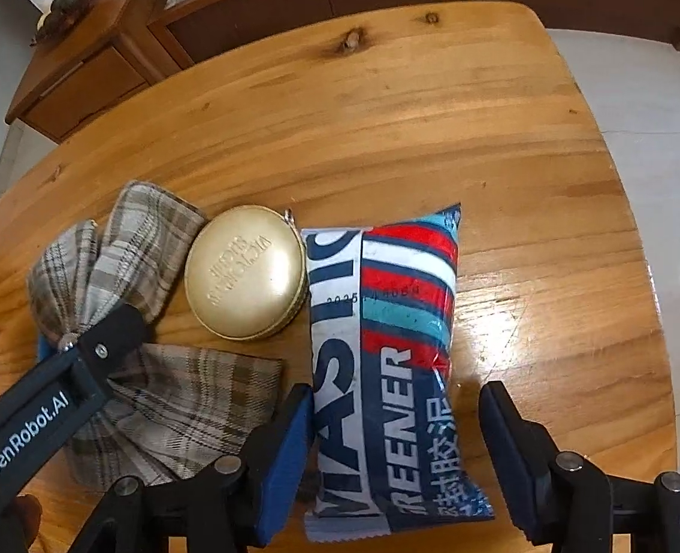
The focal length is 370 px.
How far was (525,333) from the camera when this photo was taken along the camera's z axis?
0.122 metres

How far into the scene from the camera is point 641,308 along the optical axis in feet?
0.365

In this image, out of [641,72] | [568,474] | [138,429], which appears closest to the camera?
[568,474]

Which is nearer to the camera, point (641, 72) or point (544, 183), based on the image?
point (544, 183)

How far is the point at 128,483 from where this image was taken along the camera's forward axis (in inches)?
2.72

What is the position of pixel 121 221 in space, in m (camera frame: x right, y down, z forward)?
(-0.107, -0.027, 0.156)

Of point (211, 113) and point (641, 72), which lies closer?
point (211, 113)

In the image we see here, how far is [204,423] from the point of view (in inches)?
5.30

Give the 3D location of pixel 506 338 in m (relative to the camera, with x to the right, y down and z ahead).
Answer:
(0.060, 0.023, 0.123)

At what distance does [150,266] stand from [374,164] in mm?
108

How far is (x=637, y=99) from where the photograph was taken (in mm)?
686

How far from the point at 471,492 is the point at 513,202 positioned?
0.108 metres

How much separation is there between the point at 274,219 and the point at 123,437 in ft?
0.393

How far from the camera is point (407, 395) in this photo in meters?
0.108

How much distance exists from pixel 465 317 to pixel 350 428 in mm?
57

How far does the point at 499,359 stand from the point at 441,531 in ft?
0.238

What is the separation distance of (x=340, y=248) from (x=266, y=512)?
84mm

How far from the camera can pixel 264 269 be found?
0.434ft

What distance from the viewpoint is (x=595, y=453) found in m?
0.106

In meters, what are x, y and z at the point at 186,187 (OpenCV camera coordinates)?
(-0.077, -0.044, 0.168)

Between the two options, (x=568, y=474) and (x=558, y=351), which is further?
(x=558, y=351)

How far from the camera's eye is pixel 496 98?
13.7cm

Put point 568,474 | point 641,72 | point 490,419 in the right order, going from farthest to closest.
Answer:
point 641,72 > point 490,419 > point 568,474
